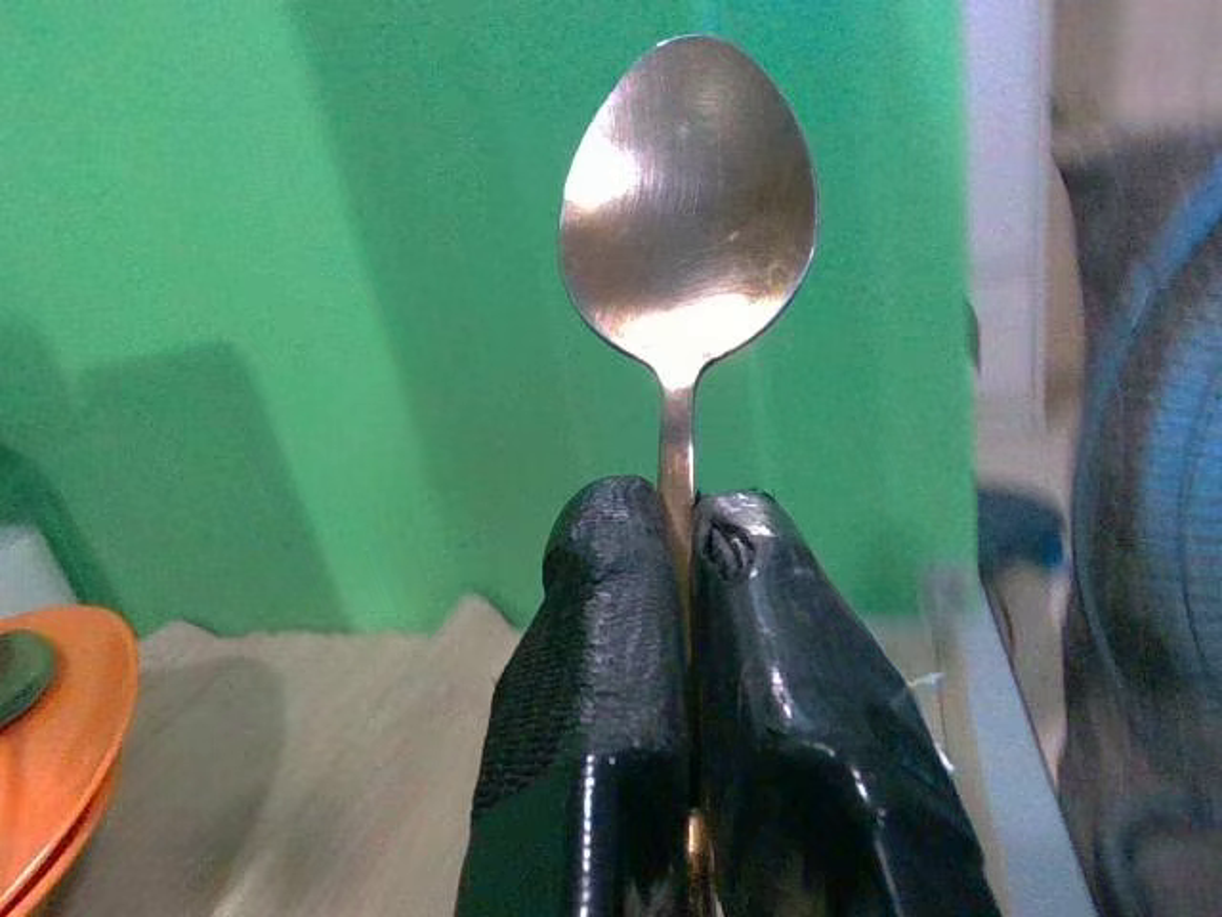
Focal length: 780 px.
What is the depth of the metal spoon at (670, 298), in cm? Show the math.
Actual size ≈ 3.3 cm
Endpoints: (561, 256), (760, 334)
Apparent size = √((760 − 561)² + (334 − 256)²) = 214 px
Depth = focal length × actual size / apparent size = 780 × 3.3 / 214 = 12.0 cm
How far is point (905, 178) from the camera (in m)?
0.274
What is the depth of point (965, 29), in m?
0.255
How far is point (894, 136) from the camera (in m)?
0.270
